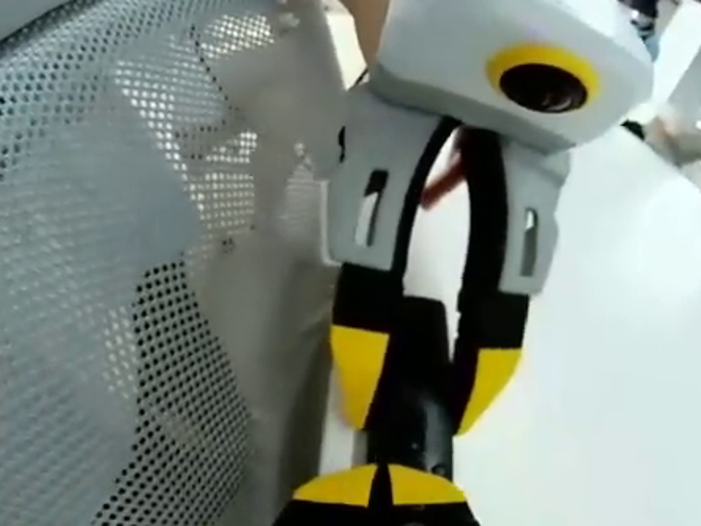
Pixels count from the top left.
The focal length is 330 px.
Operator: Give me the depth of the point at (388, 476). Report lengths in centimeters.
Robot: Approximately 8.9 cm.
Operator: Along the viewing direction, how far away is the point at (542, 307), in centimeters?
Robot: About 18.8 cm.
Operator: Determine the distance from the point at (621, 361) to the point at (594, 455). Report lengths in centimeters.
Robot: It's about 8.0 cm.
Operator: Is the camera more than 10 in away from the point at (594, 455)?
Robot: no
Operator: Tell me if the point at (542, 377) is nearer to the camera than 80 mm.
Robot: no
